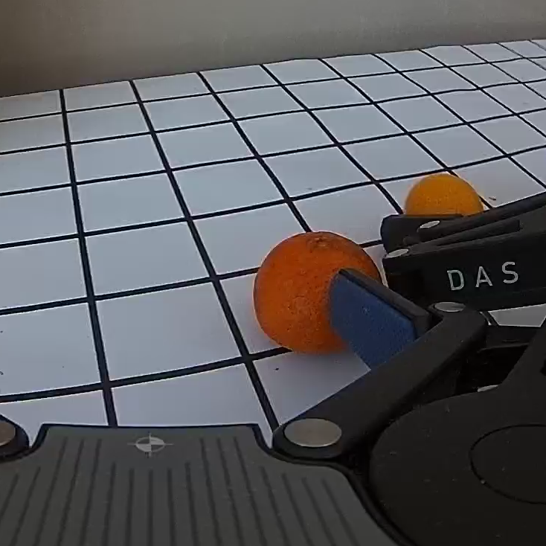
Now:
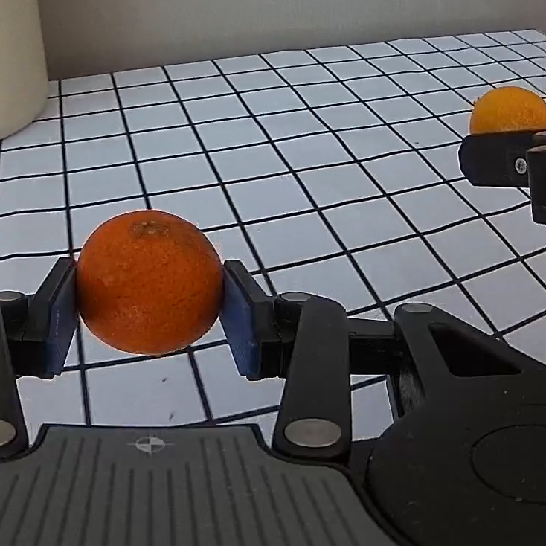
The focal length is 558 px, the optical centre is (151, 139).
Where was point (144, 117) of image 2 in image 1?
[99, 158]
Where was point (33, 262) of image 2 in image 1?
out of view
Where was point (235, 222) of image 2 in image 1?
[238, 355]
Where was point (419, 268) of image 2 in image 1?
hidden
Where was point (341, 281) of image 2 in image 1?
hidden
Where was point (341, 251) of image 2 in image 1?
hidden
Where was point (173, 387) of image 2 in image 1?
out of view
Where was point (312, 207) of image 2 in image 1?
hidden
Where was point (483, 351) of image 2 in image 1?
on the gripper
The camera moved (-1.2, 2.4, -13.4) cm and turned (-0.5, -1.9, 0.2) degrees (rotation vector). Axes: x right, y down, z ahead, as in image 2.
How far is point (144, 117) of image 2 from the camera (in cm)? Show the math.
Match in image 1: (99, 158)
Lens distortion: small
With the camera's turn undone = (99, 158) rotated by (0.5, 1.9, -0.2) degrees = (118, 153)
Parallax in y = 153 - 117 = 36 px
Pixels from centre = 153 - 139 = 14 px
Depth = (focal length * move down - pixels from centre * move ahead) / parallax = (558 * 2.4 - 14 * (-13.4)) / 36 = (1339.2 - (-187.6)) / 36 = 1526.8 / 36 = 42.4 cm
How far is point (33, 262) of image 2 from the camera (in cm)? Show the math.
Match in image 1: out of view, so can't triangulate
Estimated depth ~ 29.0 cm
